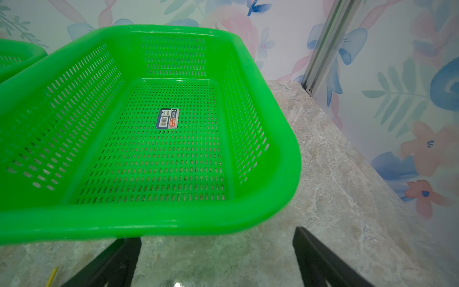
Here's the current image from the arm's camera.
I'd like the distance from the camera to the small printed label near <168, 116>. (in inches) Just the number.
11.7

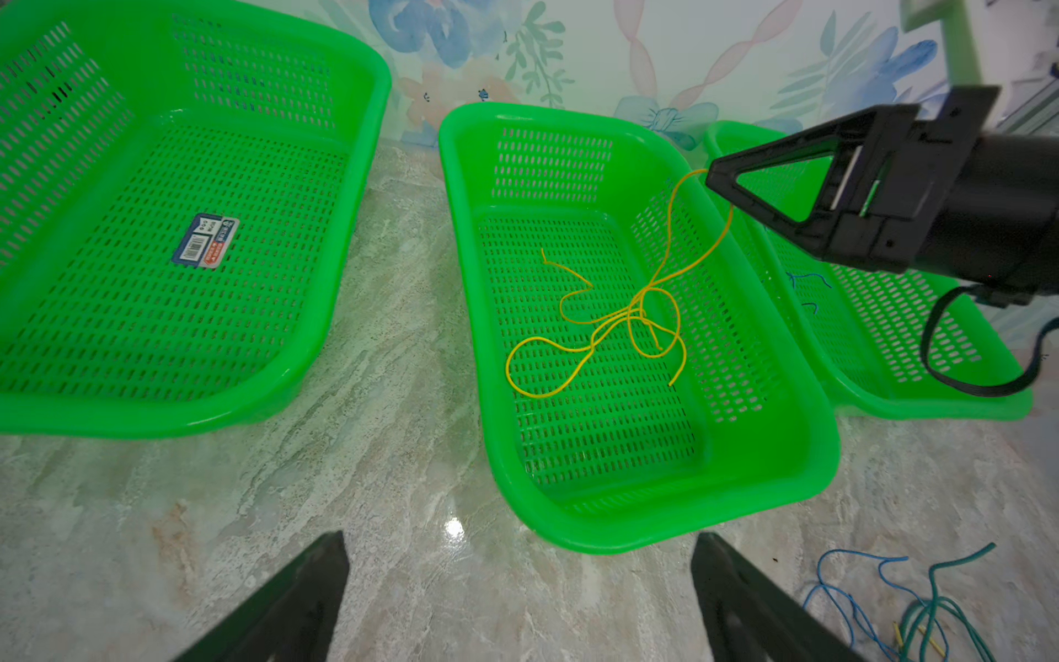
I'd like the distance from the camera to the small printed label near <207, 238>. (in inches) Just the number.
12.7

